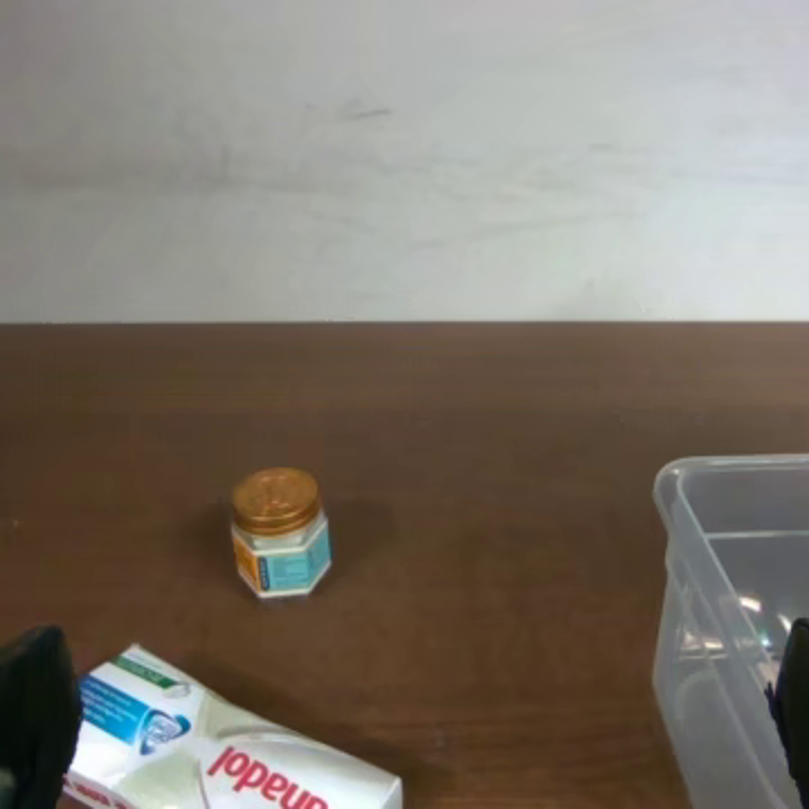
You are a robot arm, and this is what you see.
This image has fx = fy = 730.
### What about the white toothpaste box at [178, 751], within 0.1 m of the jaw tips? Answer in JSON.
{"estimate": false}

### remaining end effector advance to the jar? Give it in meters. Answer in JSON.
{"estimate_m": 0.197}

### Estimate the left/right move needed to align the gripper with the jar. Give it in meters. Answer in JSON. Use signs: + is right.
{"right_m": -0.068}

